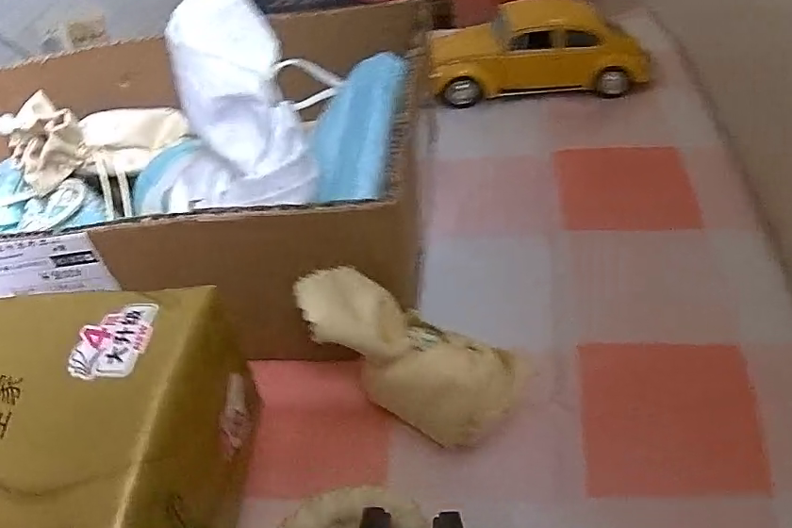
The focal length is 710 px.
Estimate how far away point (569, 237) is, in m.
0.25
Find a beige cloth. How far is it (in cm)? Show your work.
Position in the image: (443, 384)
Endpoints: (375, 402), (419, 317)
Span in pixels = √((419 - 375)² + (402 - 317)²) = 96 px
Actual span ≈ 2.7 cm
Distance from the camera = focal length × actual span / span in pixels = 710 × 2.7 / 96 = 20.0 cm
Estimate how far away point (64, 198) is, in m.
0.25
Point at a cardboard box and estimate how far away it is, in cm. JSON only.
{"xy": [255, 252], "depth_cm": 19.0}
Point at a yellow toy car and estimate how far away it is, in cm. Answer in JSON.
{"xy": [537, 43], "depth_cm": 30.9}
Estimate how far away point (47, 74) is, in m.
0.28
